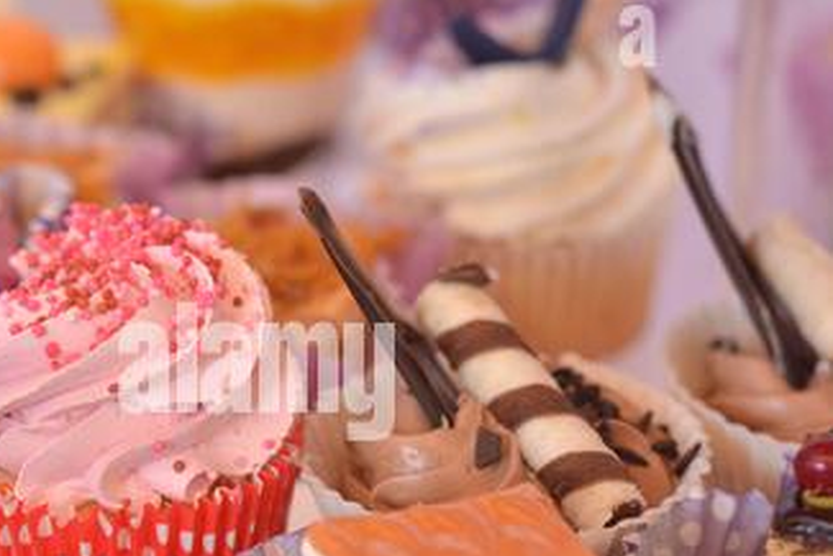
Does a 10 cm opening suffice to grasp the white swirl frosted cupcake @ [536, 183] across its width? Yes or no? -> yes
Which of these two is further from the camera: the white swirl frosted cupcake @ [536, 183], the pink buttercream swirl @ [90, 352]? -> white swirl frosted cupcake
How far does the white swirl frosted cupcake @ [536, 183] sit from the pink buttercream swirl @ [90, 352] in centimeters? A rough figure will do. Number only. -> 16
